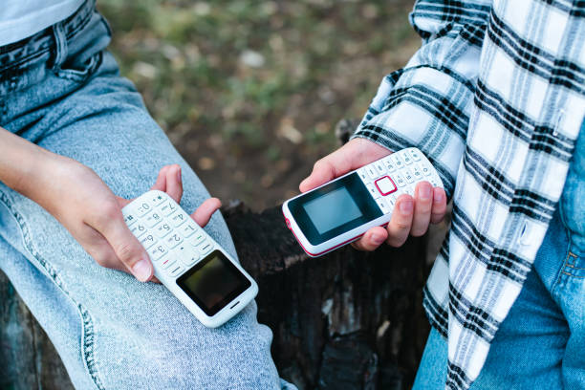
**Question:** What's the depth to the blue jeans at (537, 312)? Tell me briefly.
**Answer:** 0.610 m or so.

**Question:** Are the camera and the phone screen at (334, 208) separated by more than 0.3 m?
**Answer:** yes

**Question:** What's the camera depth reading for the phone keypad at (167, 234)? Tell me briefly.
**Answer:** 0.636 m from the camera.

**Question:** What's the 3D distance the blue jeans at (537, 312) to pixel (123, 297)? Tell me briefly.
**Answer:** approx 0.297 m

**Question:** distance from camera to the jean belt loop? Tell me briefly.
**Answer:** The camera is 0.664 m from the jean belt loop.

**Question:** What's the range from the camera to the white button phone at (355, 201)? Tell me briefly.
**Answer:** 0.650 m or so.

